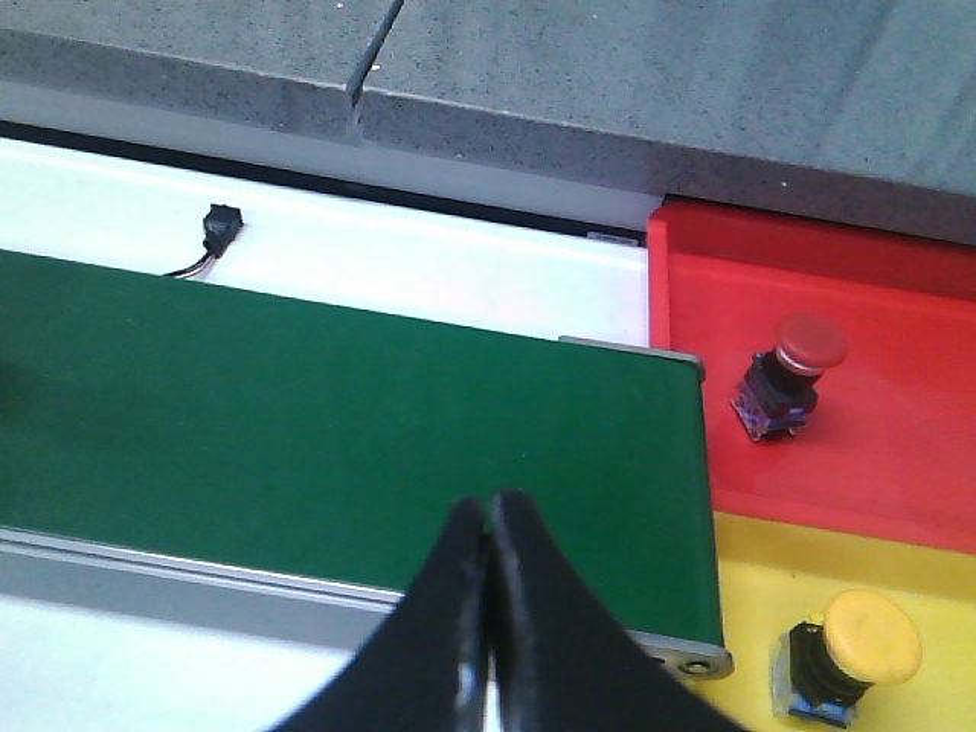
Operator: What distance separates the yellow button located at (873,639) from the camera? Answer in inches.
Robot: 11.4in
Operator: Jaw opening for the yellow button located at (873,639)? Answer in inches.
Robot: 1.4in
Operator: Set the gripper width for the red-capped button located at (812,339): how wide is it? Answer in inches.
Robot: 1.3in
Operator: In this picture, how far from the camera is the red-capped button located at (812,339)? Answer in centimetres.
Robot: 39.2cm
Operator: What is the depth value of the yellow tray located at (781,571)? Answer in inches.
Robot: 15.0in
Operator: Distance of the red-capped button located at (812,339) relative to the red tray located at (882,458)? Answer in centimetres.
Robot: 10.1cm
